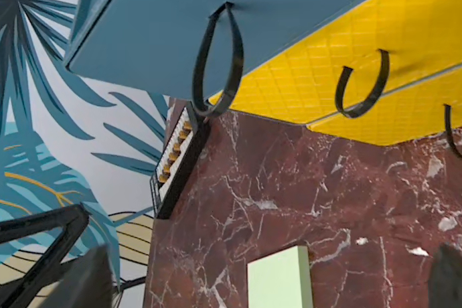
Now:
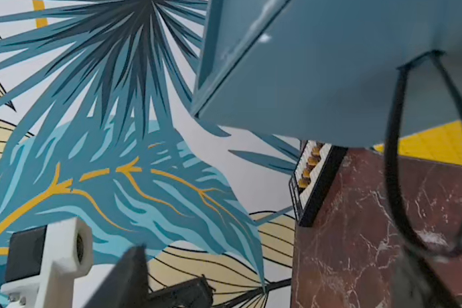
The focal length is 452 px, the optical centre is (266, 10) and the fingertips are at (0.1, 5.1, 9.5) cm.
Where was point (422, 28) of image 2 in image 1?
out of view
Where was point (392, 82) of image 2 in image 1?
[206, 24]
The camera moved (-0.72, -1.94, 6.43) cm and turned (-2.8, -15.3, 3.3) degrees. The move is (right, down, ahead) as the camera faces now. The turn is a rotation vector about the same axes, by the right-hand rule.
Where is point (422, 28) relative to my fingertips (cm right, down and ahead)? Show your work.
Match in image 1: out of view, so can't triangulate
Depth by eye ≈ 8.7 cm
Right of the camera = (x - centre x) * depth / focal length = (422 - 266) * 8.7 / 452 = 3.0 cm
Down from the camera = (y - centre y) * depth / focal length = (28 - 10) * 8.7 / 452 = 0.3 cm
Offset = (right, down, depth) - fingertips = (3.0, 0.3, 8.7) - (0.1, 5.1, 9.5) = (2.9, -4.8, -0.8) cm
Is that point where the fingertips would close? no
